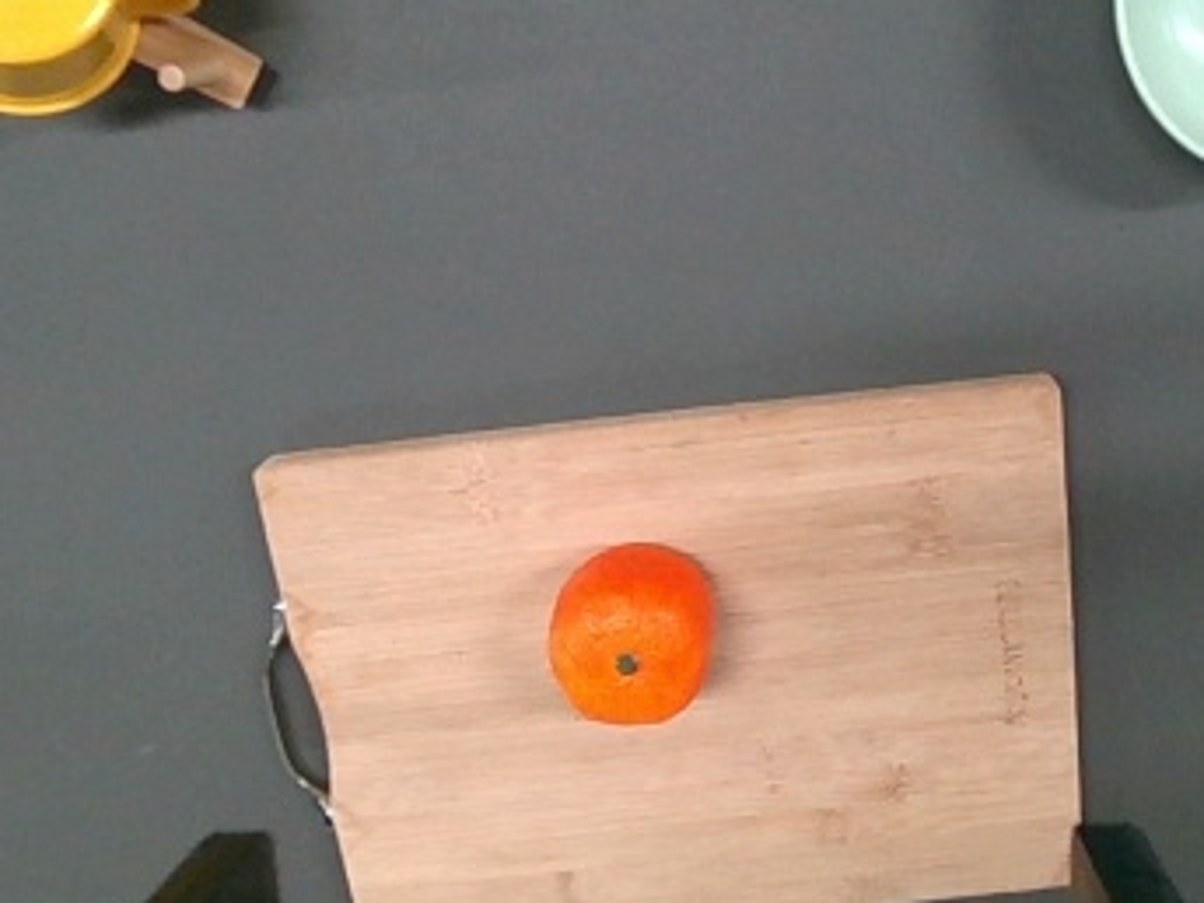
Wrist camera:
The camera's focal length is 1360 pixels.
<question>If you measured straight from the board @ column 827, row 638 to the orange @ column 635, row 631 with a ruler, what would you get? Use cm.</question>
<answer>About 9.7 cm.</answer>
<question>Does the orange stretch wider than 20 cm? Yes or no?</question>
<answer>No.</answer>
